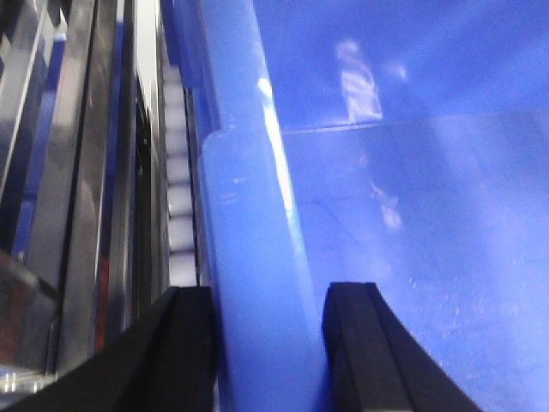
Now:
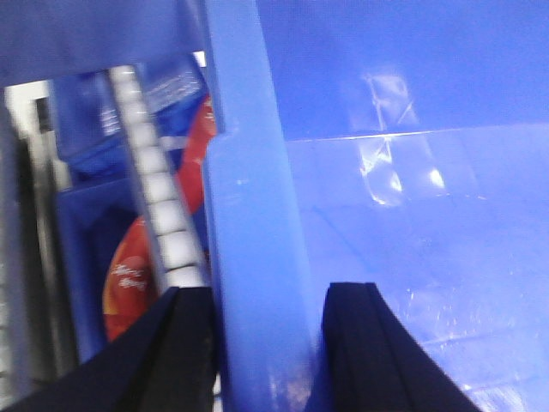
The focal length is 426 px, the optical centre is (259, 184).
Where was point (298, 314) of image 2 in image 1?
moved
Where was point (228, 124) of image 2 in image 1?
moved
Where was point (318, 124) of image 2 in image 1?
[316, 102]
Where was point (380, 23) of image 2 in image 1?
out of view
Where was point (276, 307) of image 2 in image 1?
moved
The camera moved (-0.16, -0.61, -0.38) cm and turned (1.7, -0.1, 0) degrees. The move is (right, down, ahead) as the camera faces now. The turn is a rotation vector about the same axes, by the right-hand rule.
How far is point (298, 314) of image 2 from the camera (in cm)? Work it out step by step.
In image 1: it moved, so can't triangulate
Depth ≈ 9.4 cm
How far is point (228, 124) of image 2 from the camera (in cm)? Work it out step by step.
In image 1: it moved, so can't triangulate
Depth ≈ 12.5 cm
